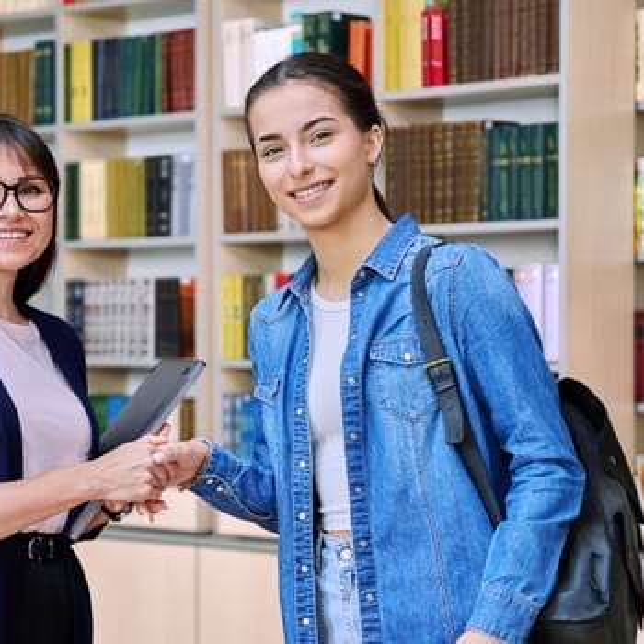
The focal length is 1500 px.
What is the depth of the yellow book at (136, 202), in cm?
508.2
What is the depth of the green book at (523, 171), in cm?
419.1
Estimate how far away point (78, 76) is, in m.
5.172
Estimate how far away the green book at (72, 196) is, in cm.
521.5
